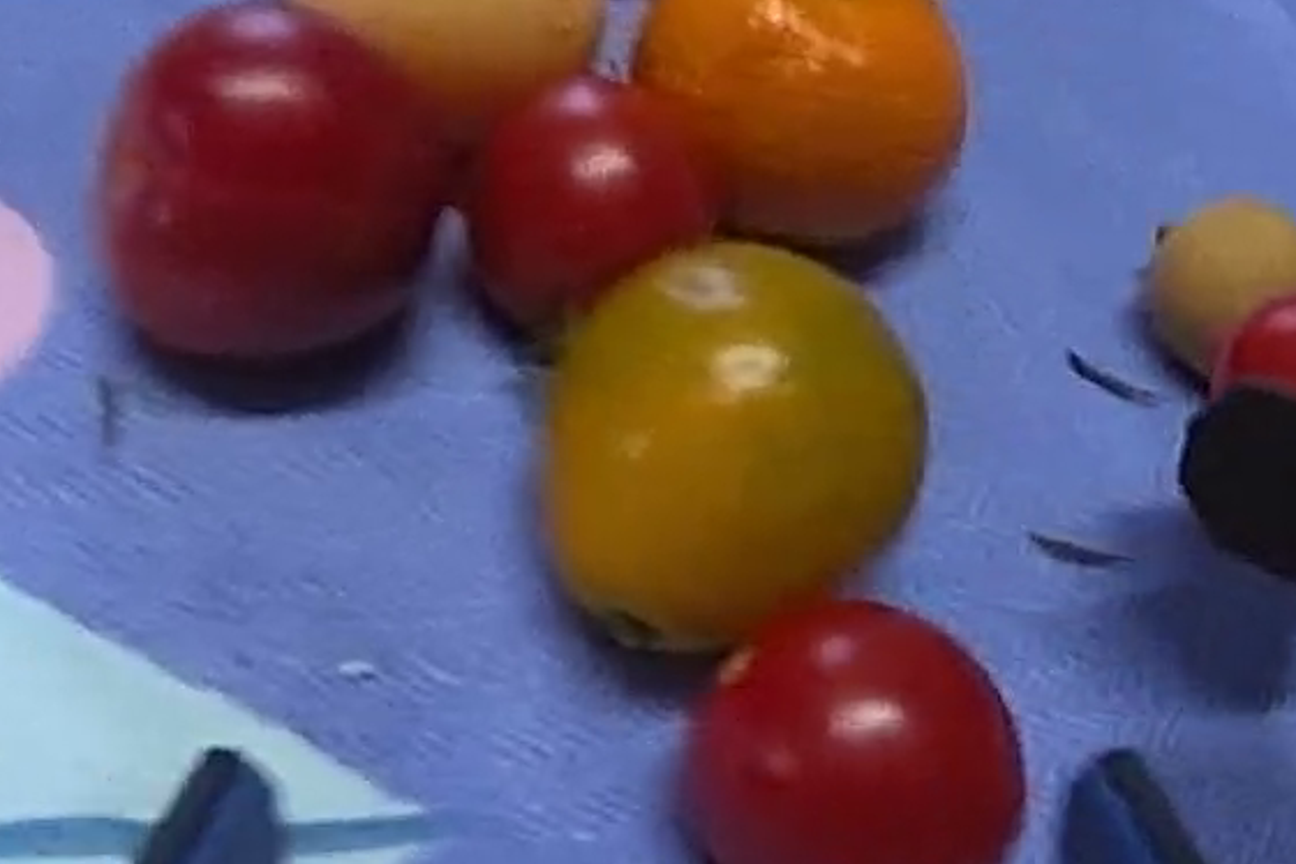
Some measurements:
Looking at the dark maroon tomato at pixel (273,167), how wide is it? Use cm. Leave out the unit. 3.8
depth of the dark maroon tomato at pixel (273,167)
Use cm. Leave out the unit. 14.1
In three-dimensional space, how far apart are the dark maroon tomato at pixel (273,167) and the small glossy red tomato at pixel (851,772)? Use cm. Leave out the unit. 8.2
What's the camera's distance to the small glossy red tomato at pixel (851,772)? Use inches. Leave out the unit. 4.7
